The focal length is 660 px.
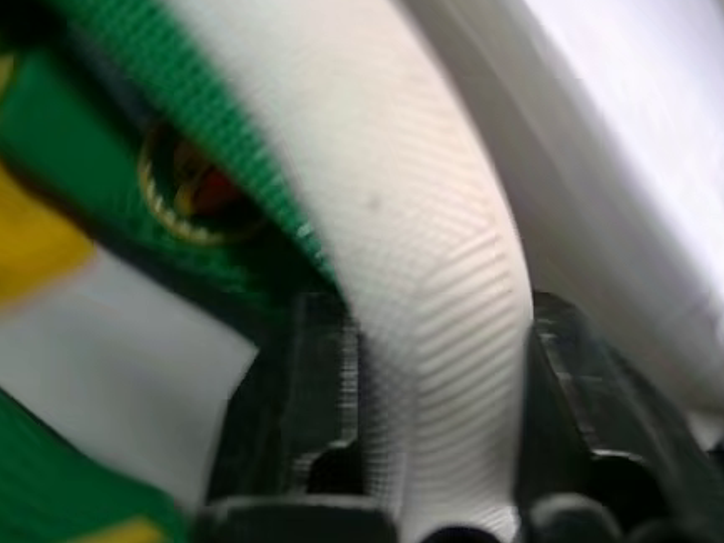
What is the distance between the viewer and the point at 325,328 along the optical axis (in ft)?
0.24

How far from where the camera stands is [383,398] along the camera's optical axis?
0.08 m

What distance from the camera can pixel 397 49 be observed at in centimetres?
7.6

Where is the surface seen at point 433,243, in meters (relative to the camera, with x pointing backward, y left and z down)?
(-0.073, -0.008, -0.003)

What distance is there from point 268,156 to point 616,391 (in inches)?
1.82

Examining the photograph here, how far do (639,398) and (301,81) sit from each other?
5.0 cm

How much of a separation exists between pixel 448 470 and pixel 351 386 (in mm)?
21

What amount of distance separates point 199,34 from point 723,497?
0.245ft

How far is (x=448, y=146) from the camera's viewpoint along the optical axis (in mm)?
76

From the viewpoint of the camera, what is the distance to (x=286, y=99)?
75 mm

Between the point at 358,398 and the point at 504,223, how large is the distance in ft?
0.09

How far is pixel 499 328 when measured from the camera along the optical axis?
74 mm

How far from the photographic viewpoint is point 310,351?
0.07m

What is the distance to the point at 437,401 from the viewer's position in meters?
0.07

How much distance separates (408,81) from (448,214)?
0.64 inches

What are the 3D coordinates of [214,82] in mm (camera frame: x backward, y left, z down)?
(-77, 17, -22)

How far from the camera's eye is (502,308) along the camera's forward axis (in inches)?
2.93

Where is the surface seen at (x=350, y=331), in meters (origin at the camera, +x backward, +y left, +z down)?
(-0.072, 0.001, 0.007)
